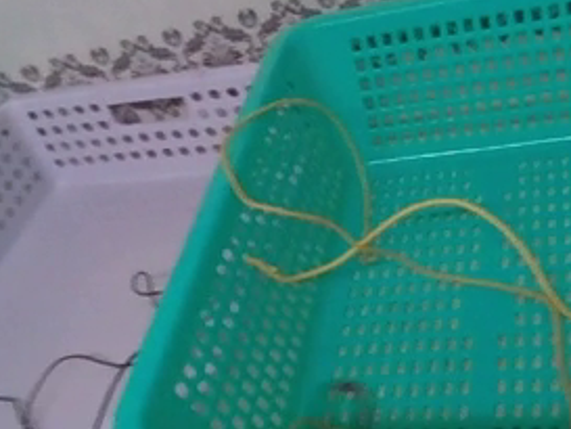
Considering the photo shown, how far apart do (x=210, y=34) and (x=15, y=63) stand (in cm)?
15.6

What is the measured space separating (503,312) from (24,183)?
0.408m

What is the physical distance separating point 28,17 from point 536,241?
15.86 inches

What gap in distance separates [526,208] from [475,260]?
5.2 centimetres

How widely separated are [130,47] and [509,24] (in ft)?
0.923

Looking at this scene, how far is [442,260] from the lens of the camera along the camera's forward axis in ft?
1.606

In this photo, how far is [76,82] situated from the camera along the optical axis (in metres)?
0.661

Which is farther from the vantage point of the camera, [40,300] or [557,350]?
[40,300]

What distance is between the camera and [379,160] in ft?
1.900

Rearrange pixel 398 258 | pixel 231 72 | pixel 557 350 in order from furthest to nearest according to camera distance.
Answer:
pixel 231 72, pixel 398 258, pixel 557 350

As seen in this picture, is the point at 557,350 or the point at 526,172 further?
the point at 526,172

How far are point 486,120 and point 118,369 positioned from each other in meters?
0.288

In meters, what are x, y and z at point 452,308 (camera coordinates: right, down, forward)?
(0.094, 0.053, 0.457)

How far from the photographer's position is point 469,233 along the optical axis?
49.9cm

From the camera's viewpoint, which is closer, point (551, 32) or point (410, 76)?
point (551, 32)

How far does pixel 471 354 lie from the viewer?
1.402ft

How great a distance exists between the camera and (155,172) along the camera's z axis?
660 mm

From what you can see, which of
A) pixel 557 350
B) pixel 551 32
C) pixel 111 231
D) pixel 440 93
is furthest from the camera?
pixel 111 231

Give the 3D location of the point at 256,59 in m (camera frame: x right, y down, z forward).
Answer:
(-0.021, -0.115, 0.633)

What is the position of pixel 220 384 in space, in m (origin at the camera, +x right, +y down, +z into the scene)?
(-0.030, 0.080, 0.383)

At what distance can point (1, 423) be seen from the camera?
0.506m

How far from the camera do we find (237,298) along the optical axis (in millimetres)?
415

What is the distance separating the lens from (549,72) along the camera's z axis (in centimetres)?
52.6
